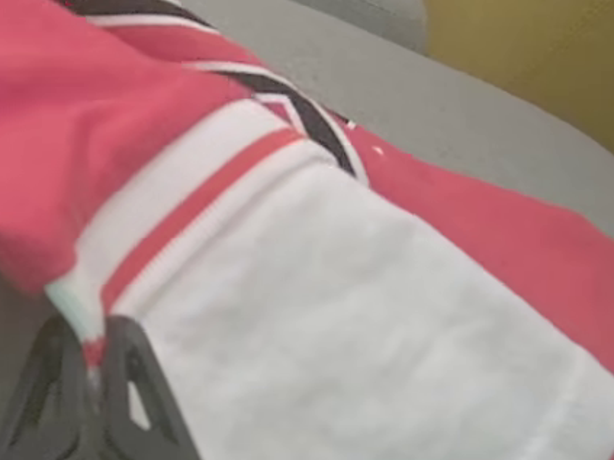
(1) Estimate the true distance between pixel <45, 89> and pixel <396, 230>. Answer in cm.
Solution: Around 7.4 cm, point to point.
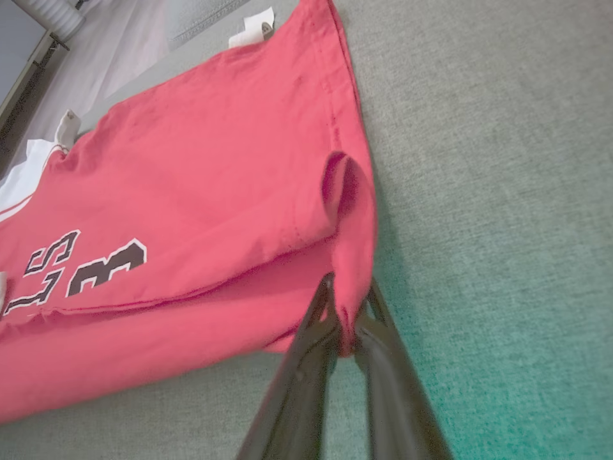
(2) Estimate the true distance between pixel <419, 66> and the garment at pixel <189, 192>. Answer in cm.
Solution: Around 14.2 cm, point to point.
